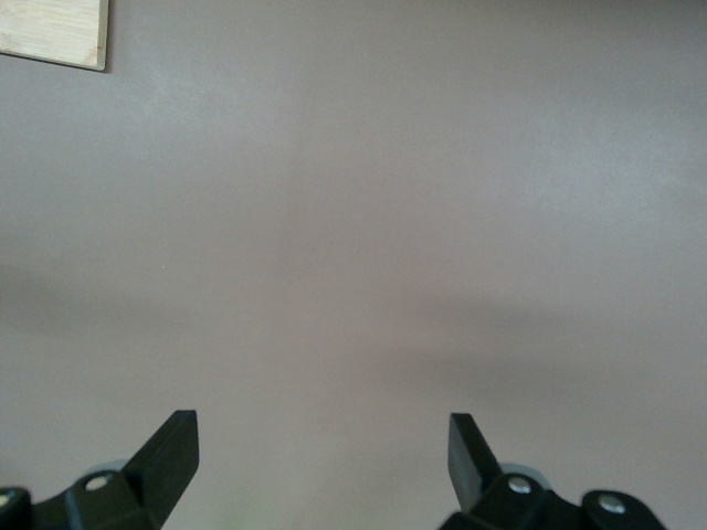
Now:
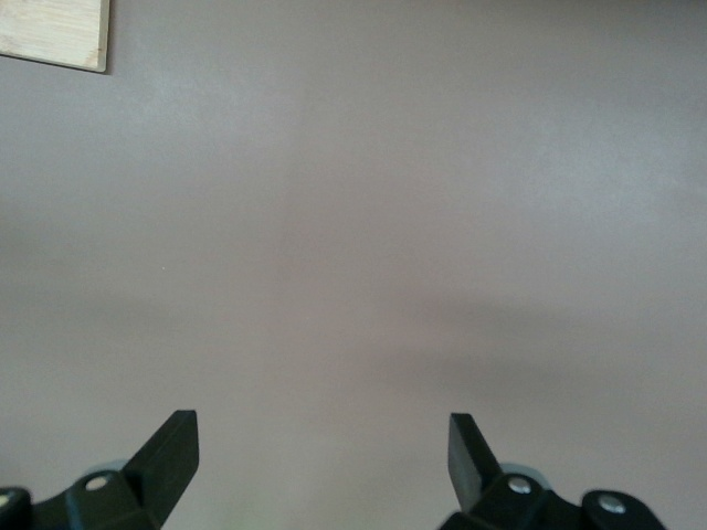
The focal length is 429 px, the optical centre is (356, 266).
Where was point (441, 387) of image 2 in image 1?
[441, 386]
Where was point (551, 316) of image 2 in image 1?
[552, 315]
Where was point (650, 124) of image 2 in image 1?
[650, 122]
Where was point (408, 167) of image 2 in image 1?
[408, 166]
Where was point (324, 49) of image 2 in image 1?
[324, 47]
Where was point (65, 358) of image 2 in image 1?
[65, 357]
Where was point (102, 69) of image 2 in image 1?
[101, 67]
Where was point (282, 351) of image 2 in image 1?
[282, 350]
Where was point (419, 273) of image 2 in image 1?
[419, 272]
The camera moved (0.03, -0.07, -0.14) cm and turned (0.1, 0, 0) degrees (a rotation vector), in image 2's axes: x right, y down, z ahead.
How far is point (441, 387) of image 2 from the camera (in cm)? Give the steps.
Same point in image 1: (441, 386)
Lens distortion: small
With the camera's turn undone = (441, 386) rotated by (-0.1, 0, 0) degrees = (441, 387)
Parallax in x = 441 − 441 = 0 px, too small to triangulate
Depth by eye ≈ 58.5 cm
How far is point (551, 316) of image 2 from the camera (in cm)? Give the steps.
Same point in image 1: (552, 315)
Lens distortion: small
With the camera's turn undone = (552, 315) rotated by (-0.1, 0, 0) degrees = (552, 316)
Parallax in x = 552 − 551 = 1 px, too small to triangulate
Depth by eye ≈ 56.9 cm
